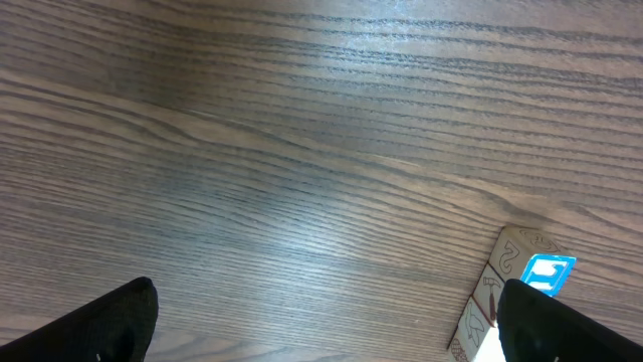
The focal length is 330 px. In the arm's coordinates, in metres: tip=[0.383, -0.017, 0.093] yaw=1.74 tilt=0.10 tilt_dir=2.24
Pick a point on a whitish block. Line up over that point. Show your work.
Whitish block: at (483, 293)
Going straight down, the gripper lands at: (306, 170)
Error right in the image ≈ 0.122 m
Error up in the image ≈ -0.091 m
Image right, in the arm's axes = (cos(yaw), sin(yaw)) = (cos(1.74), sin(1.74)) = (-0.168, 0.986)
Image up, in the arm's axes = (-sin(yaw), cos(yaw)) = (-0.986, -0.168)
Move = error right * image right + error up * image up = 0.122 * (-0.168, 0.986) + (-0.091) * (-0.986, -0.168) = (0.069, 0.136) m
New position = tip + move = (0.383, -0.017) + (0.069, 0.136) = (0.452, 0.119) m
Length of the move = sqrt(0.069^2 + 0.136^2) = 0.153 m
Lined up before moving (within 0.02 m)? 0.153 >= 0.02, so no
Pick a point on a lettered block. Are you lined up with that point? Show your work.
Lettered block: at (529, 257)
Going straight down, the gripper lands at: (306, 170)
Error right in the image ≈ 0.130 m
Error up in the image ≈ -0.047 m
Image right, in the arm's axes = (cos(yaw), sin(yaw)) = (cos(1.74), sin(1.74)) = (-0.168, 0.986)
Image up, in the arm's axes = (-sin(yaw), cos(yaw)) = (-0.986, -0.168)
Move = error right * image right + error up * image up = 0.130 * (-0.168, 0.986) + (-0.047) * (-0.986, -0.168) = (0.025, 0.136) m
New position = tip + move = (0.383, -0.017) + (0.025, 0.136) = (0.408, 0.119) m
Length of the move = sqrt(0.025^2 + 0.136^2) = 0.138 m
Lined up (within 0.02 m)? 0.138 >= 0.02, so no
